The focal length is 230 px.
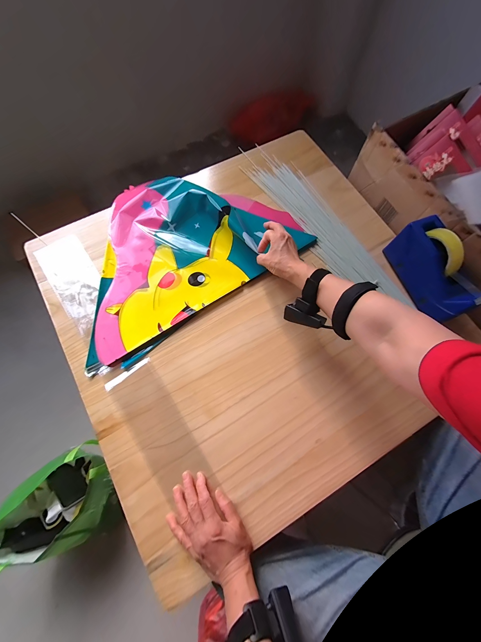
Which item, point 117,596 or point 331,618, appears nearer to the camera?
point 331,618

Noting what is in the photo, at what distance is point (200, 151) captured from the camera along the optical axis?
143.7 centimetres

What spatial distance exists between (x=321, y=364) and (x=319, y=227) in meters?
0.330

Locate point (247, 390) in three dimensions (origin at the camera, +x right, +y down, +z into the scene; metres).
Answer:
(0.015, 0.139, 0.455)

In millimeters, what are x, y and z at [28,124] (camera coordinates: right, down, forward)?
(-941, -873, 1150)

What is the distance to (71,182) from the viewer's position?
1318 millimetres

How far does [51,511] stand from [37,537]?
11.4cm

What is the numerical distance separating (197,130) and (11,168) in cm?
91.1

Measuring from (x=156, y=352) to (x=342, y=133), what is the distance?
1.787 meters

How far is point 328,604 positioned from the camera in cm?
34.3

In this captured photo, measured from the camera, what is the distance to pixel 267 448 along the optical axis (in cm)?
42.5

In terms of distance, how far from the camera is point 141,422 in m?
0.437

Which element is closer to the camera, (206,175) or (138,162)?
(206,175)

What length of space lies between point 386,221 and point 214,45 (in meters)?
1.168

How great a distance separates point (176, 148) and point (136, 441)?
1554mm

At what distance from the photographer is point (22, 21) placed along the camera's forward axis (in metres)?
1.004

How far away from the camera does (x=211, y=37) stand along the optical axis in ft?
3.527

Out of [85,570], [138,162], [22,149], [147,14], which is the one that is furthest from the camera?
[138,162]

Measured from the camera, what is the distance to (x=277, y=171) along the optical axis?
2.074 feet

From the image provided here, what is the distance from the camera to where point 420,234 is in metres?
0.444

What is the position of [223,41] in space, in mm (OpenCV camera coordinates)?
(-67, -1191, 1074)

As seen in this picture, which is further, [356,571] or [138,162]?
[138,162]

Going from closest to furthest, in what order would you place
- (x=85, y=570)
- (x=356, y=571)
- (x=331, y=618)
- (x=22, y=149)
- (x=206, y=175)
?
1. (x=331, y=618)
2. (x=356, y=571)
3. (x=206, y=175)
4. (x=85, y=570)
5. (x=22, y=149)
